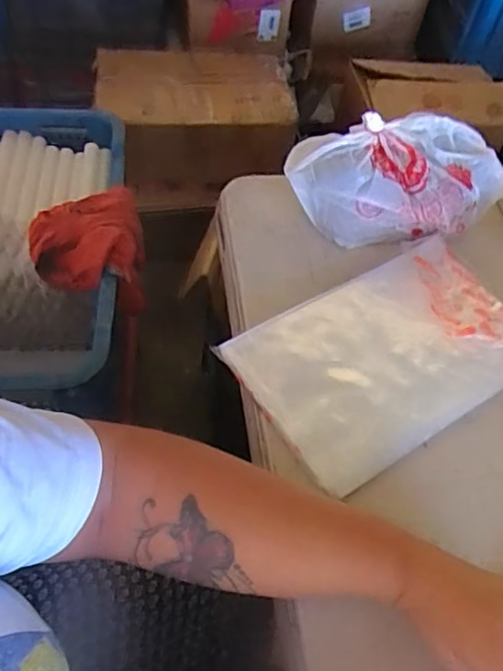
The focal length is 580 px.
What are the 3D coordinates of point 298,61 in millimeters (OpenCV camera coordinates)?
(117, -681, 1509)

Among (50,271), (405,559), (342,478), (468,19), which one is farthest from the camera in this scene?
(468,19)

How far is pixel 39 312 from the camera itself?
885 mm

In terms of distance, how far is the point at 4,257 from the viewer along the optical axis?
81.8cm

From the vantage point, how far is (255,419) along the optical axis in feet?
1.524

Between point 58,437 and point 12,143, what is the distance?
2.375 ft

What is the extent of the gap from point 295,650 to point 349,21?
1.824 m

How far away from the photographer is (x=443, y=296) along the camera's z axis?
1.767ft

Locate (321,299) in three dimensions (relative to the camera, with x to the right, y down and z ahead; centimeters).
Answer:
(6.3, -3.1, 52.8)

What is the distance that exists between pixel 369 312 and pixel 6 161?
0.690 metres

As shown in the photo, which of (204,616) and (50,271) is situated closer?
(204,616)

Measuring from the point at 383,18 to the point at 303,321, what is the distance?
1.606 metres

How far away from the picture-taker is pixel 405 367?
1.620 ft

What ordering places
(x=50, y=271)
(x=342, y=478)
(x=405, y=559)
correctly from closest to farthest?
(x=405, y=559) → (x=342, y=478) → (x=50, y=271)

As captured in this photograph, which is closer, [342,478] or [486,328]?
[342,478]

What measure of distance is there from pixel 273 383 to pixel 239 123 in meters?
0.954

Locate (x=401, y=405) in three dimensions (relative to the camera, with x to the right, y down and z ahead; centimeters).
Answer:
(12.1, 5.7, 47.4)

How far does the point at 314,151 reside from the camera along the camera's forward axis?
562 millimetres

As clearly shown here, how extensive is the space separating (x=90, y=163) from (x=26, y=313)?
254 mm

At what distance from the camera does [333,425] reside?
45.7cm

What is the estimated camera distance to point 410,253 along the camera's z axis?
0.562 meters

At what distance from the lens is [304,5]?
4.734 feet

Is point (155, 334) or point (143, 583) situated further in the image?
point (155, 334)
